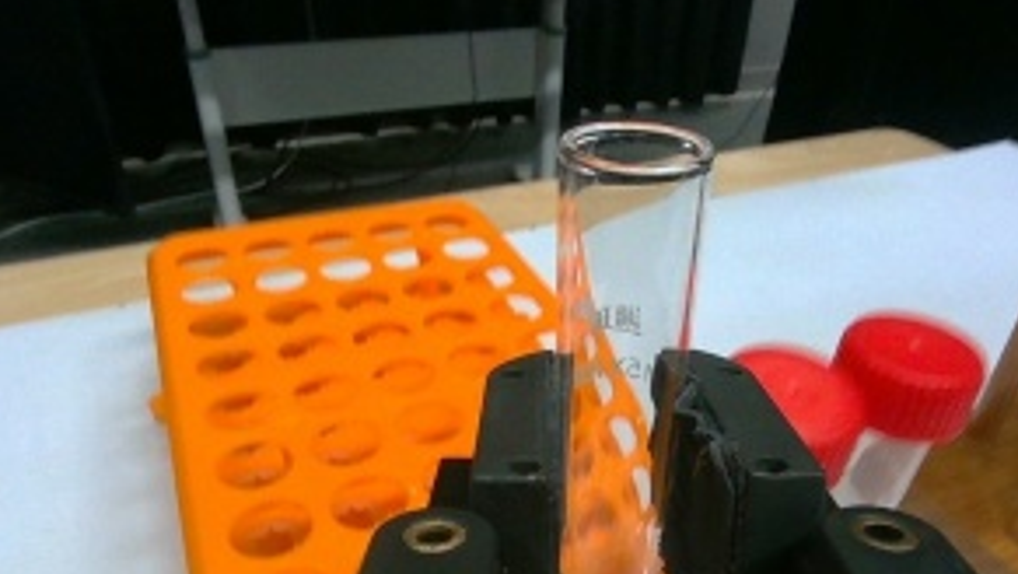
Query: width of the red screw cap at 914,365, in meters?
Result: approx. 0.020 m
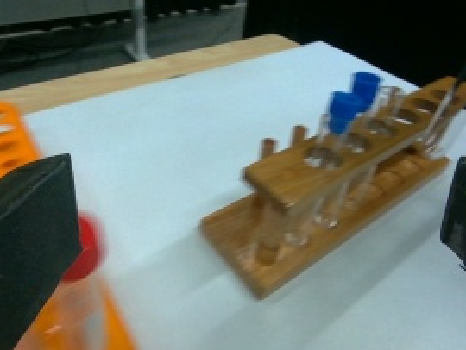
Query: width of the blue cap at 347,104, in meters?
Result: approx. 0.014 m
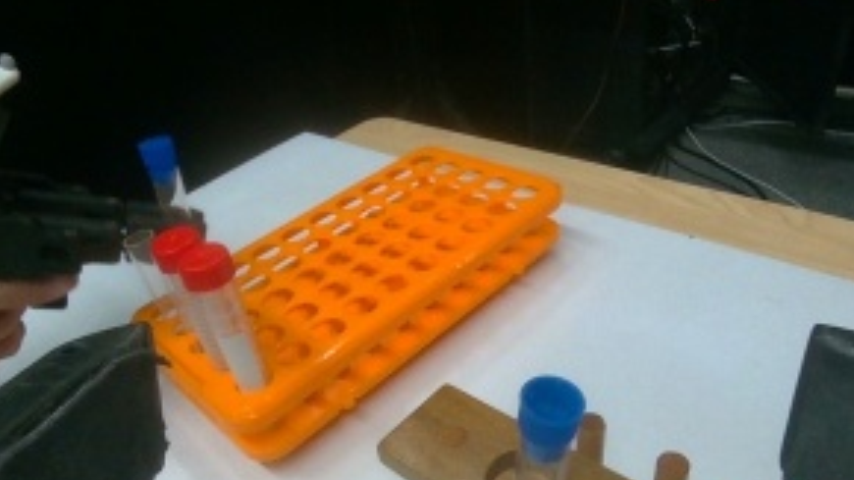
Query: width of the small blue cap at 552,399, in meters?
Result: approx. 0.015 m
